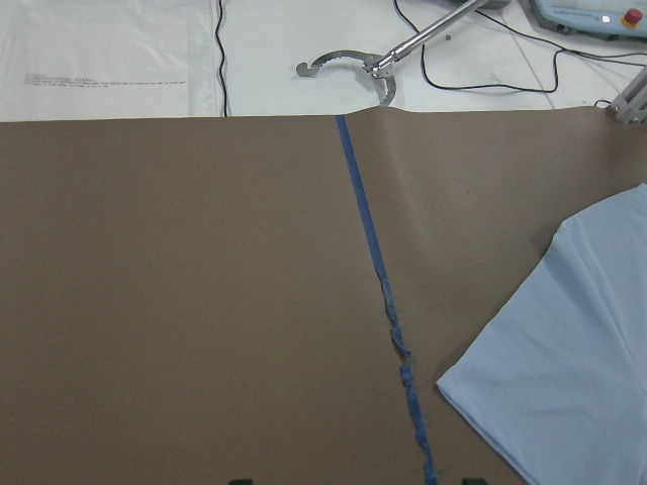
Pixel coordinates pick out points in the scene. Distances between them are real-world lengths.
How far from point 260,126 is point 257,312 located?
21.1 centimetres

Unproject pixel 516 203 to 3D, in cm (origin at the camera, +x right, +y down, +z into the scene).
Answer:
(20.7, -4.5, 50.8)

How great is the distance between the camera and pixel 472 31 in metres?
0.832

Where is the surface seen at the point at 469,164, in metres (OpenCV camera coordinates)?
(0.162, -0.091, 0.525)

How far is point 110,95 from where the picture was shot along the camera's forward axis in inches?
24.53

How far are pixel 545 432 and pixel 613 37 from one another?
2.686ft

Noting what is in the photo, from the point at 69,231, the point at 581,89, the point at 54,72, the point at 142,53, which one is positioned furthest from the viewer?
the point at 581,89

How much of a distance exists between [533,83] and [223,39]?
0.510m

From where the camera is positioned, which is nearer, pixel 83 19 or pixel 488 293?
pixel 488 293

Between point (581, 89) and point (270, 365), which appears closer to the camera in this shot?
point (270, 365)

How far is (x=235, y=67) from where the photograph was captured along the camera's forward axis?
0.688 m

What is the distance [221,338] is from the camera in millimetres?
384

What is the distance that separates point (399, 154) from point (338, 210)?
108 millimetres

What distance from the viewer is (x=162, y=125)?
0.481m

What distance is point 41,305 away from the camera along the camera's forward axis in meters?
0.373

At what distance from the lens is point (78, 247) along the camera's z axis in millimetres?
403

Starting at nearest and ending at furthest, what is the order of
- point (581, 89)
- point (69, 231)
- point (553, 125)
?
point (69, 231) < point (553, 125) < point (581, 89)

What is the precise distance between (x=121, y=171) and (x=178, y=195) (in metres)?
0.059

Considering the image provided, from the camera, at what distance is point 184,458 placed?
337 millimetres

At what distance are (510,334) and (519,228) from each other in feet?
0.402

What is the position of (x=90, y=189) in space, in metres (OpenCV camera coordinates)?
(-0.215, -0.051, 0.432)

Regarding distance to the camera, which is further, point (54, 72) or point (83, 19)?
point (83, 19)

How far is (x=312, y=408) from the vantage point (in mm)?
369
